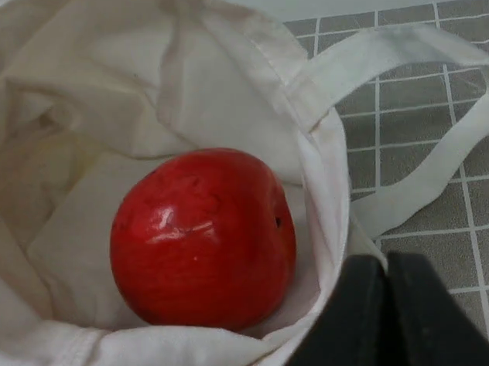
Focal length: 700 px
| estimated width of the apple | 80 mm |
| depth reading for the apple | 279 mm |
